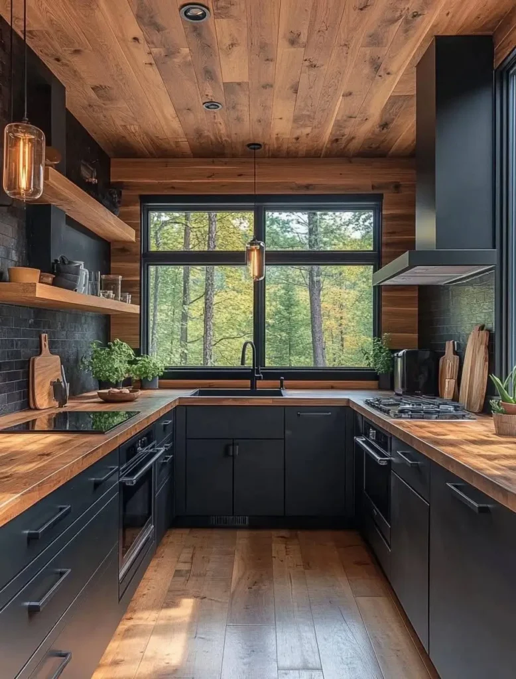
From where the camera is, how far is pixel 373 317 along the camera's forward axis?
4.39 meters

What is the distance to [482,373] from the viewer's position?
9.53ft

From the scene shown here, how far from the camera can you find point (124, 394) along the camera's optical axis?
3307mm

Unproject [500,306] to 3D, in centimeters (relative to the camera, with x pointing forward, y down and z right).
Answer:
(281, -17, 122)

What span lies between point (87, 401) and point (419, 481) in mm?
2021

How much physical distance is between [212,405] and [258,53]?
2.04 m

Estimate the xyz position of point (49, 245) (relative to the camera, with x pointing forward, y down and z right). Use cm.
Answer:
(284, -48, -107)

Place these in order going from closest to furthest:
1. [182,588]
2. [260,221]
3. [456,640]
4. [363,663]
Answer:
[456,640] → [363,663] → [182,588] → [260,221]

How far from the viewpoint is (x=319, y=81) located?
3.05 metres

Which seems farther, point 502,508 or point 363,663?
point 363,663

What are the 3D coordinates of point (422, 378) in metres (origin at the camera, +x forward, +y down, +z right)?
(3.62, 0.26, 1.07)

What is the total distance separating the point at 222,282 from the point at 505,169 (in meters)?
2.28

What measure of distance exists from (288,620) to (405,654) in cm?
52

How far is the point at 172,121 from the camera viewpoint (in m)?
3.59

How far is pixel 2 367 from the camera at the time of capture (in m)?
2.62

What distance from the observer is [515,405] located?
2.14 meters

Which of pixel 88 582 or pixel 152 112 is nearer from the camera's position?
pixel 88 582

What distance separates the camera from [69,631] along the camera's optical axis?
5.44 ft

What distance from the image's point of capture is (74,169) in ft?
11.5

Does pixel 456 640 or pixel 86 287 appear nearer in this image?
pixel 456 640

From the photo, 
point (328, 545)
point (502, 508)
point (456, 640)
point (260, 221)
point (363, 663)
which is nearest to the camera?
point (502, 508)

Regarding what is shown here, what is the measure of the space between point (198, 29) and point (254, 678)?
2700 mm

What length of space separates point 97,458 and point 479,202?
2.20m
